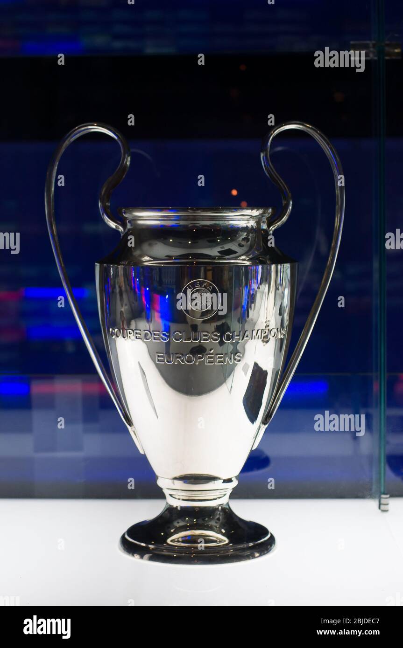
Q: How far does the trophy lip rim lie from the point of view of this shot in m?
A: Approximately 2.13 m
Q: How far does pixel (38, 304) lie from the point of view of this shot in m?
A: Approximately 2.53 m
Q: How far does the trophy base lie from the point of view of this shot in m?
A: Approximately 2.23 m
